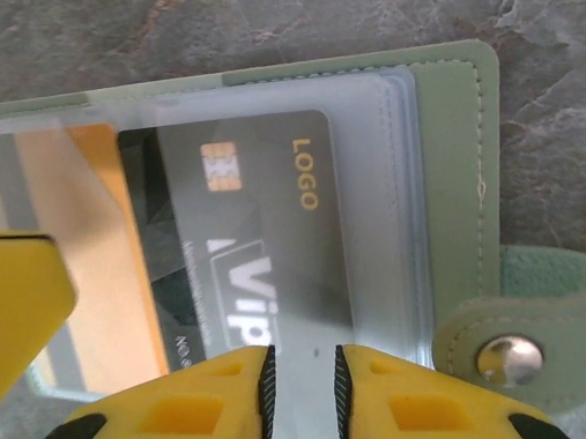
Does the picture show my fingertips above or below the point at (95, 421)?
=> Above.
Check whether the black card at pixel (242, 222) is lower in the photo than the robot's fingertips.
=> No.
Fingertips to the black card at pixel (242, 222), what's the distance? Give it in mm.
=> 35 millimetres.
